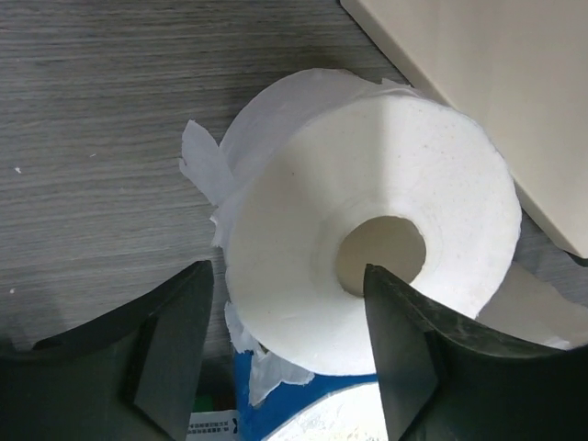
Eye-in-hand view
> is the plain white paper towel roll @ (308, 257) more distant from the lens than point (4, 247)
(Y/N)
N.
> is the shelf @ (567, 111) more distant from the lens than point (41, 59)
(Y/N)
Y.
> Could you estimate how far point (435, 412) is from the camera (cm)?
7.7 cm.
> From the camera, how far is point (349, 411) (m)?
0.173 m.
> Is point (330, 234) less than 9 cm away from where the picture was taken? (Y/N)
N.
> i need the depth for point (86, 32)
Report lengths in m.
0.181 m.
